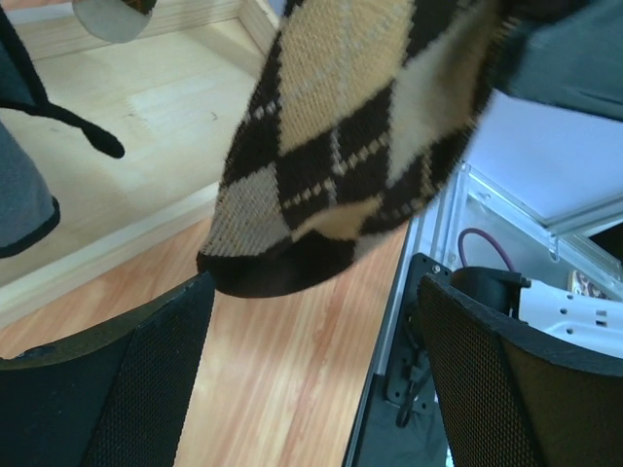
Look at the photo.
Question: From fingertips to the brown-and-tan argyle sock near (x=371, y=96), what's the distance? No need to be exact.
Answer: 8 cm

